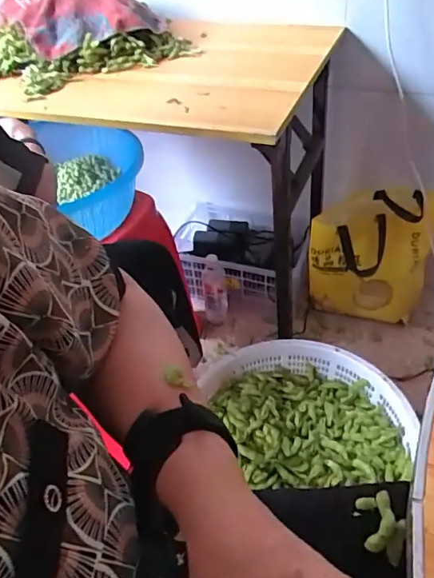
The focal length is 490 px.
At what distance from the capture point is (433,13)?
132.5 centimetres

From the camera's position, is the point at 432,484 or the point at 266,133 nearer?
the point at 432,484

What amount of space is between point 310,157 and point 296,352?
1.486 ft

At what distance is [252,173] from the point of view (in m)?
1.43

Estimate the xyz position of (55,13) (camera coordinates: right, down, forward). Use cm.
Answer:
(-32.1, -54.6, 94.3)

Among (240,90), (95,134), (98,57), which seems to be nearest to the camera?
(240,90)

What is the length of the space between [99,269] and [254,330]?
3.681ft

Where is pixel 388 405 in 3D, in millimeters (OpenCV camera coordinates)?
(326, 222, 940)

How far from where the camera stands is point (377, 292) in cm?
130.8

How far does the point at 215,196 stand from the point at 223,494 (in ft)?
4.41

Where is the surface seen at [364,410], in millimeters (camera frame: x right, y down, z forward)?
(284, 233, 948)

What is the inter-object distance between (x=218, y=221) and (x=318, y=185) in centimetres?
40.7

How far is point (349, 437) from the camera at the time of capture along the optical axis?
908 millimetres

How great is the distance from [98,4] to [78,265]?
86.5 centimetres

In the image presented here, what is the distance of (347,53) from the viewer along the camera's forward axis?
1.15 m

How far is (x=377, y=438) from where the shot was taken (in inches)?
35.44

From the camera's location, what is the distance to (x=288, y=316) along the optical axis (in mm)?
1379

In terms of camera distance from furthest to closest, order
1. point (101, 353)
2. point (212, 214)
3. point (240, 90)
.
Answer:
point (212, 214), point (240, 90), point (101, 353)

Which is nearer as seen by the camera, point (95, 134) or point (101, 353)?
point (101, 353)

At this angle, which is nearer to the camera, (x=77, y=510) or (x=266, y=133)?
(x=77, y=510)

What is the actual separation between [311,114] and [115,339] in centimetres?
101.4

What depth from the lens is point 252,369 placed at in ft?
3.46

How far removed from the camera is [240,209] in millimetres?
1511
